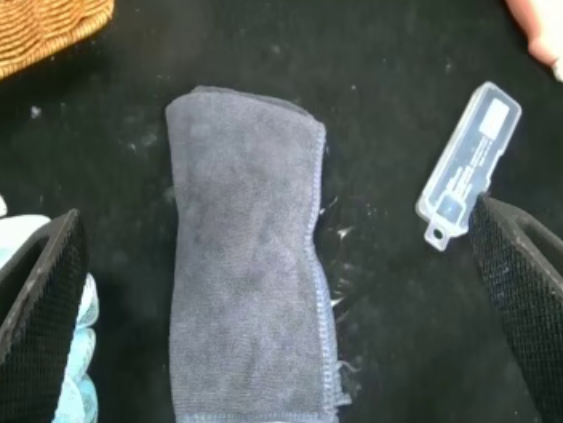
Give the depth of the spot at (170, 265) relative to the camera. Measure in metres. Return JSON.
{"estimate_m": 0.279}
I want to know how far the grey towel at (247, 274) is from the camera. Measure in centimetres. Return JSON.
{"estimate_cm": 26.5}
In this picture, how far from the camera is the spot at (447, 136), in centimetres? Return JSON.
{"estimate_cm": 38.2}
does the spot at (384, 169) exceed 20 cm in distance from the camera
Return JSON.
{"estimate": true}
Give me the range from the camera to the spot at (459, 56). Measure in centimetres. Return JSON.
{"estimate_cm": 41.4}
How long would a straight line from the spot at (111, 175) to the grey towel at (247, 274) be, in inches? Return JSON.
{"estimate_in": 3.8}
